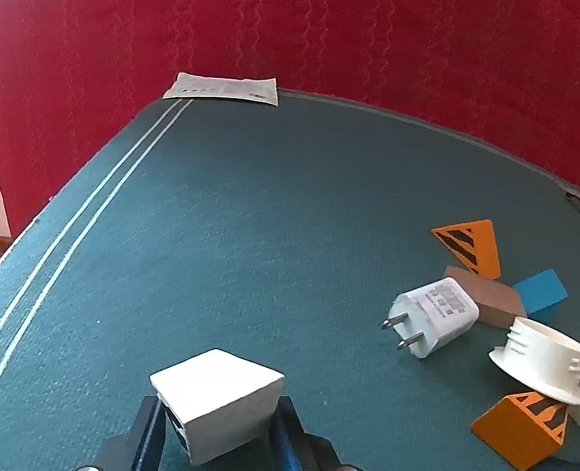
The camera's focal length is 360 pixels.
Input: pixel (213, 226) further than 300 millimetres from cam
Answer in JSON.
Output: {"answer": false}
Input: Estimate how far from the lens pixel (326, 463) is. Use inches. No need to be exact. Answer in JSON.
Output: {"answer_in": 3}
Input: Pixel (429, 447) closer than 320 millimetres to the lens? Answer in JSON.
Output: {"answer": true}
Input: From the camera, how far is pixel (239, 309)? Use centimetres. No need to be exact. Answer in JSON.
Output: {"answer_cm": 17}
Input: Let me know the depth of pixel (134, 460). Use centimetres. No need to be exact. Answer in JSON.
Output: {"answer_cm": 7}
